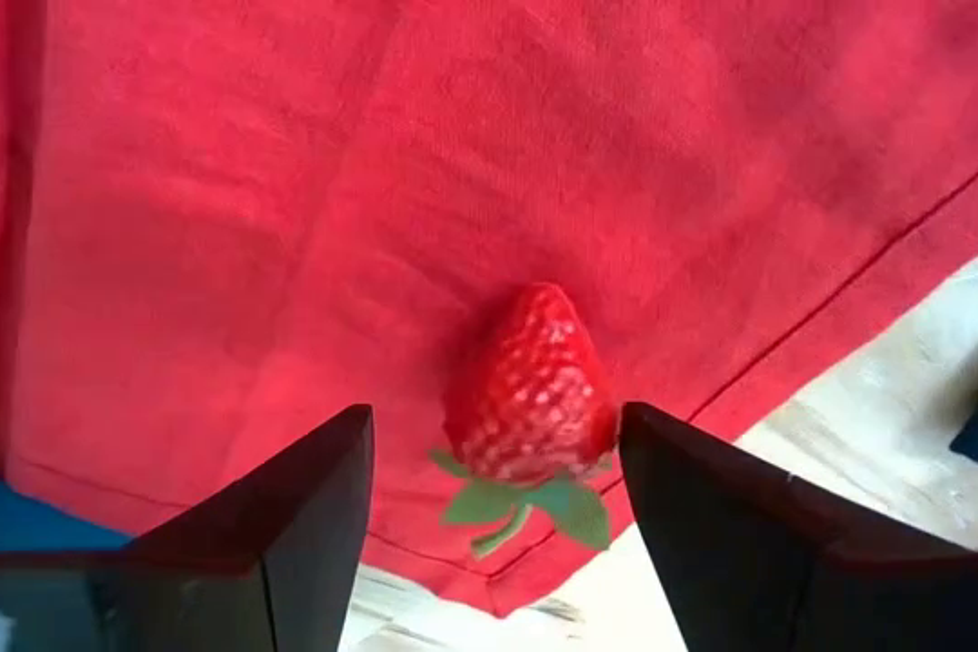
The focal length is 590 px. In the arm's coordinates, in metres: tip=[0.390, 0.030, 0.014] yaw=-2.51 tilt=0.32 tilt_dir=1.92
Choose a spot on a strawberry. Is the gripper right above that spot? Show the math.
Strawberry: at (533, 415)
Going straight down, the gripper lands at: (505, 426)
Error right in the picture ~ 0.005 m
Error up in the picture ~ 0.008 m
Picture right, in the arm's axes = (cos(yaw), sin(yaw)) = (cos(-2.51), sin(-2.51)) = (-0.807, -0.590)
Picture up, in the arm's axes = (-sin(yaw), cos(yaw)) = (0.590, -0.807)
Move = error right * picture right + error up * picture up = 0.005 * (-0.807, -0.590) + 0.008 * (0.590, -0.807) = (0.001, -0.009) m
Goal = tip + move = (0.390, 0.030) + (0.001, -0.009) = (0.391, 0.021) m
Length of the move = sqrt(0.001**2 + (-0.009)**2) = 0.009 m
Lined up (within 0.02 m)? 0.009 < 0.02, so yes
